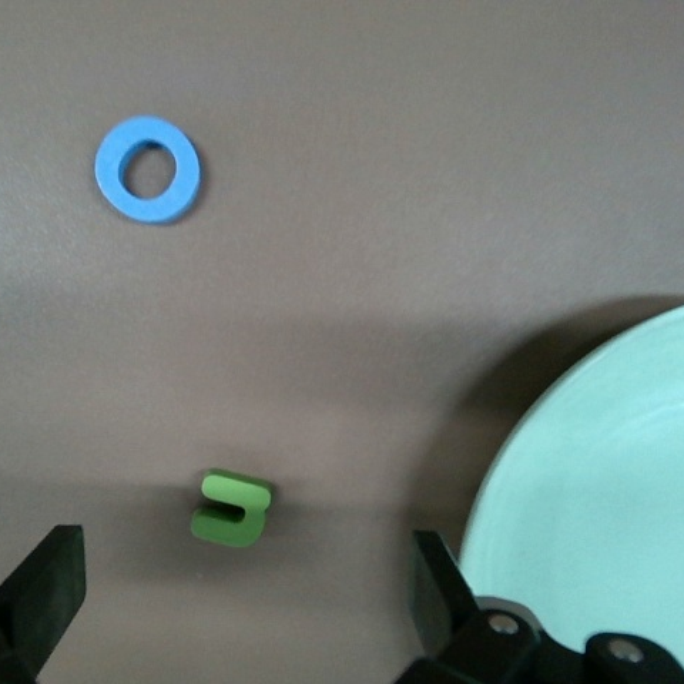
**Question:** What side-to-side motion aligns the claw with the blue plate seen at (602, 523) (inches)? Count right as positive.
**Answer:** 4.9

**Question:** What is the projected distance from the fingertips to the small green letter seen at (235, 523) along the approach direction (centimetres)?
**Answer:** 2.5

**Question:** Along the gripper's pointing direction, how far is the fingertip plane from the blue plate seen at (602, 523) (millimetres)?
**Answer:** 33

